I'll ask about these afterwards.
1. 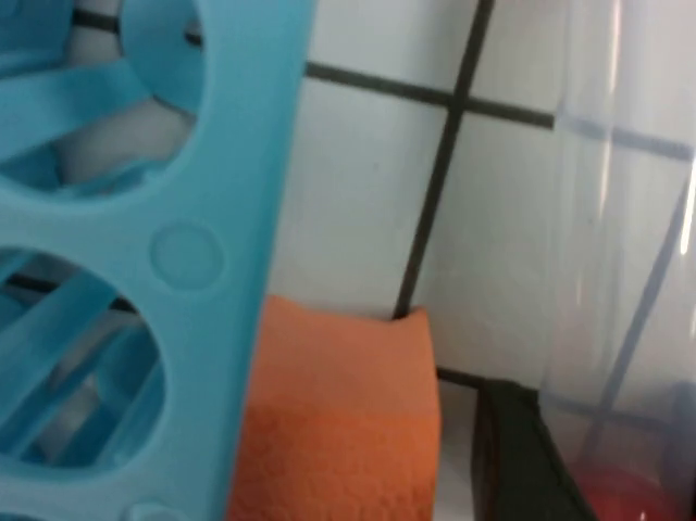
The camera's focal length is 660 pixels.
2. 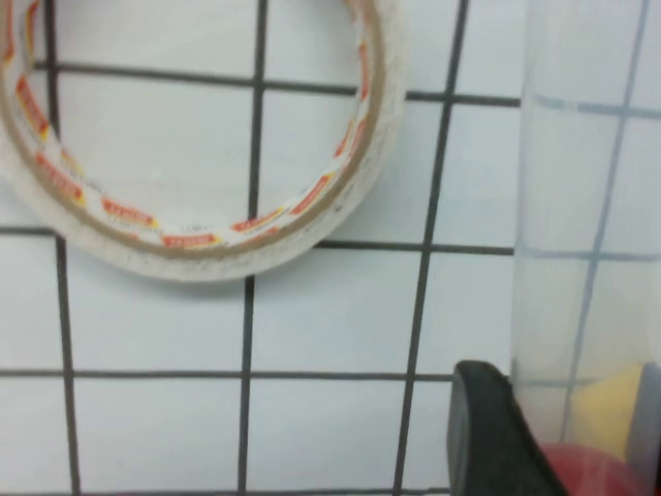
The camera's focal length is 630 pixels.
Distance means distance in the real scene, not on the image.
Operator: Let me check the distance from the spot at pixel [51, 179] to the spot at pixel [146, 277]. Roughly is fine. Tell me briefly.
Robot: 3 cm
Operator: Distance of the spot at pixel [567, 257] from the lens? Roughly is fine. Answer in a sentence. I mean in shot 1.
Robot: The camera is 11 cm from the spot at pixel [567, 257].
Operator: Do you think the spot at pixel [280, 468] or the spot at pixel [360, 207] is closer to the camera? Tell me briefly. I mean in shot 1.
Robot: Should be the spot at pixel [280, 468].
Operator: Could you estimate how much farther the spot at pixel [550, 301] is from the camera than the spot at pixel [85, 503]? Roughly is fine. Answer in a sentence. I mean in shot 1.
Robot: It's 4 cm deeper.
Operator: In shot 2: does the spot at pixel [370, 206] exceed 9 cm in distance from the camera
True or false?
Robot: True
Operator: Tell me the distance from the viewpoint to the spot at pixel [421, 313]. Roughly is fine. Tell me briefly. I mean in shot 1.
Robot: Roughly 11 cm from the viewpoint.
